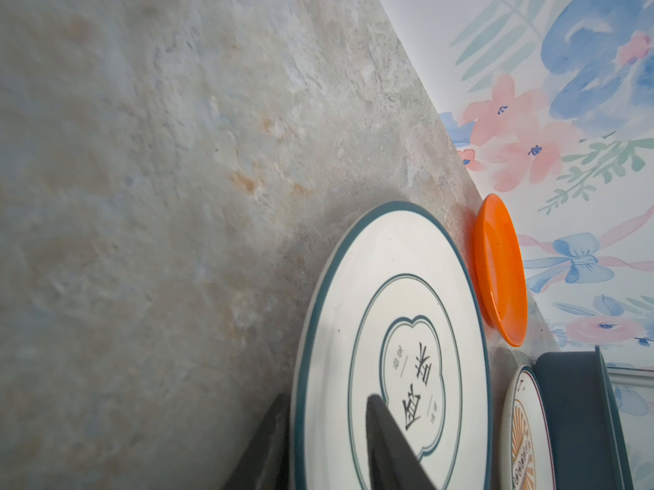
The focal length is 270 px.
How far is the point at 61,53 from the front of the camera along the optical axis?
0.072 metres

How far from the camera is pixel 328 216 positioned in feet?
0.432

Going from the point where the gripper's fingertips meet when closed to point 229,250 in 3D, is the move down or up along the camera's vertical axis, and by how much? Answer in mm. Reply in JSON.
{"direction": "up", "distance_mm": 50}

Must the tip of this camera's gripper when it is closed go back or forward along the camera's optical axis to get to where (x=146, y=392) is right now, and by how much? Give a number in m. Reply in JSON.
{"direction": "back", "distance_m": 0.022}

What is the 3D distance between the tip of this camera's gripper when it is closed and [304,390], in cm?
1.5

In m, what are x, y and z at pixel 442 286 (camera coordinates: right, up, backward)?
(0.079, -0.027, -0.185)

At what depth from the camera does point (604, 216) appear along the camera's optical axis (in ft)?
1.170

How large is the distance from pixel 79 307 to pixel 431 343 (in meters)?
0.165

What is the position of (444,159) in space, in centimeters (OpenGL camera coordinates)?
(10.9, 7.4, -25.4)

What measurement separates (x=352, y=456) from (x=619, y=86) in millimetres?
361

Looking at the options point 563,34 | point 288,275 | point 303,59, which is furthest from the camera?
point 563,34

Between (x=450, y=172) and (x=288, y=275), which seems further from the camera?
(x=450, y=172)

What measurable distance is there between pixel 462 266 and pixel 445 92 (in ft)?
0.608

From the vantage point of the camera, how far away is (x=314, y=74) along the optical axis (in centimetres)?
14.1

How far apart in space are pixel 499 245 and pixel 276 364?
12.29 inches

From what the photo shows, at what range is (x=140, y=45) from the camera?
0.280ft

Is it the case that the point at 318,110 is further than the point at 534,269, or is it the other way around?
the point at 534,269

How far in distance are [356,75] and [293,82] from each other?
59 mm

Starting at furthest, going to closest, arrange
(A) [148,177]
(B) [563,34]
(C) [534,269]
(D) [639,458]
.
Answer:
(D) [639,458] > (C) [534,269] > (B) [563,34] > (A) [148,177]

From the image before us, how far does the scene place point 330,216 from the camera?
132 mm

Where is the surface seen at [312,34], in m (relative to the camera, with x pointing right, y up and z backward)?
(-0.007, 0.103, -0.145)

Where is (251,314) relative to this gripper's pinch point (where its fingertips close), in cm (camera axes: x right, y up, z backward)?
(-2.8, 2.9, -0.1)

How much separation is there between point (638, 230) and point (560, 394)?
23.1cm

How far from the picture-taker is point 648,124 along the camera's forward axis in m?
0.264

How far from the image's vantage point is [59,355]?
0.204 feet

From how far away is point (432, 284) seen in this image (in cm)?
17.6

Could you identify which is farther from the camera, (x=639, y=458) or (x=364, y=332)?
(x=639, y=458)
